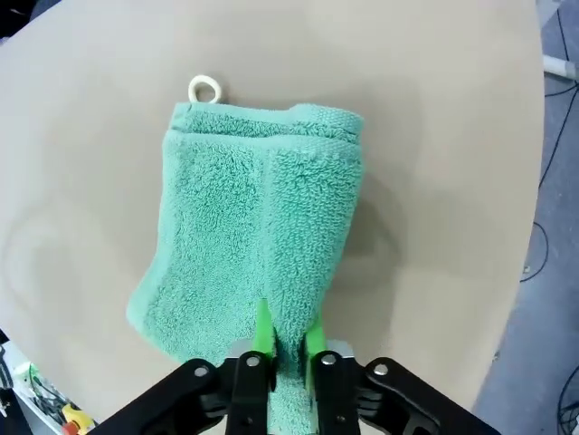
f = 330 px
In this photo, of pixel 90,250 and pixel 525,101, the one closer to the camera is pixel 525,101.
The estimated depth of pixel 412,132 from the camera is 173 mm.
In camera coordinates, pixel 232,194 has a depth of 175 mm.
From where the picture was taken, pixel 105,377 is about 323 mm away.
